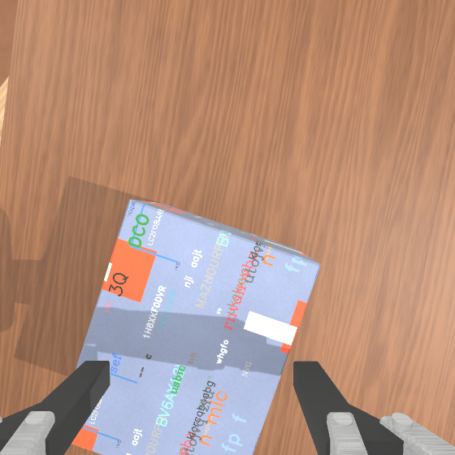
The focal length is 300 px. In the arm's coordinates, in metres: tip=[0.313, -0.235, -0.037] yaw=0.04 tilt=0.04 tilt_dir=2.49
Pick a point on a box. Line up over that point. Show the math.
Box: pixel (191, 334)
Spot straight below the gripper: (203, 364)
Offset right in the image ≈ -0.005 m
Offset up in the image ≈ 0.012 m
Image right, in the arm's axes = (cos(yaw), sin(yaw)) = (cos(0.04), sin(0.04)) = (0.999, 0.040)
Image up, in the arm's axes = (-sin(yaw), cos(yaw)) = (-0.040, 0.999)
Move = offset right · image right + offset up · image up = -0.005 · (0.999, 0.040) + 0.012 · (-0.040, 0.999) = (-0.005, 0.012) m
Goal = tip + move = (0.313, -0.235) + (-0.005, 0.012) = (0.308, -0.223) m
Distance to move = √((-0.005)² + 0.012²) = 0.013 m
Lined up to begin with (within 0.02 m)? 0.013 < 0.02, so yes
